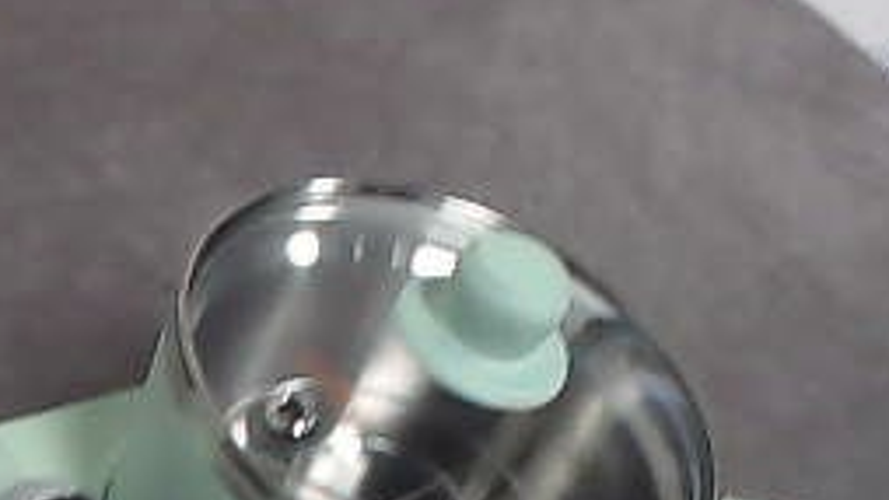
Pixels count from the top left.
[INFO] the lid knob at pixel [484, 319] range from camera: 39.8 cm
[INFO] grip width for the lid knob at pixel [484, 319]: 4.2 cm
